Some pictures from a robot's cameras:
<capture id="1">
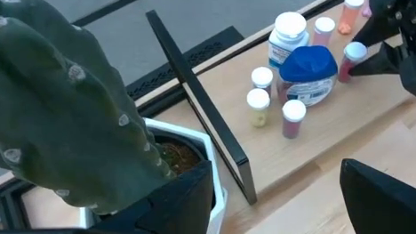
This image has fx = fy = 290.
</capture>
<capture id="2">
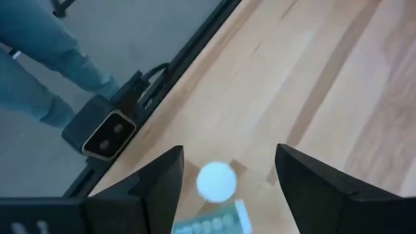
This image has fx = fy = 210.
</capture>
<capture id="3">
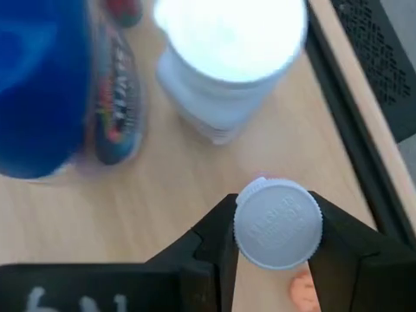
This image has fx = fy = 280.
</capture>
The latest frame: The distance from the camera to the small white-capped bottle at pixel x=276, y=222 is 3.2 inches.
